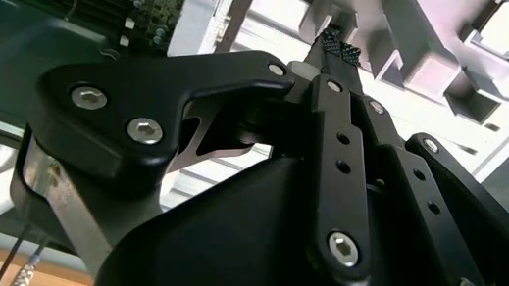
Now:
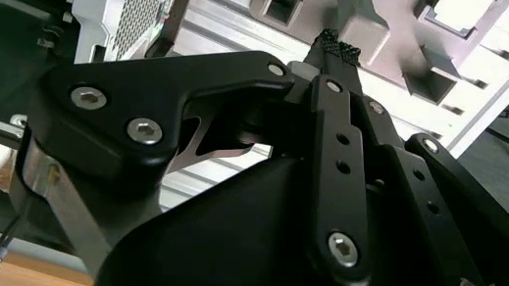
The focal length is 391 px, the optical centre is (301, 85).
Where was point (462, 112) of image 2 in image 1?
[498, 129]
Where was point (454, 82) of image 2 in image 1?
[498, 103]
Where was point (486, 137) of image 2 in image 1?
hidden
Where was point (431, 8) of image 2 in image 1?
[477, 32]
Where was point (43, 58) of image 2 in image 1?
hidden
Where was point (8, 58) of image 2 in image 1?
hidden
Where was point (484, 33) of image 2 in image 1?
out of view
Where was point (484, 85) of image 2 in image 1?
out of view
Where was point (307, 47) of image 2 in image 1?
hidden
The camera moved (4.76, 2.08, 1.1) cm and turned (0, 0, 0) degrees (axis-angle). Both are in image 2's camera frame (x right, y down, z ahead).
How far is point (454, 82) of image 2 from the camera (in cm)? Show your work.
Match in image 1: (498, 103)
Lens distortion: small
With the camera's turn undone = (498, 103) rotated by (0, 0, 0) degrees = (498, 103)
Shift in x = 498 - 454 = 44 px
Pixels from centre = 498 - 301 = 197 px
Depth = (focal length · move right - pixels from centre · move ahead) / shift = (391 · 4.76 - 197 · 1.1) / 44 = (1861.16 - 216.7) / 44 = 1644.46 / 44 = 37.4 cm
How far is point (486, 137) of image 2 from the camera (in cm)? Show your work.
Match in image 1: hidden, so can't triangulate
Depth ≈ 149.8 cm
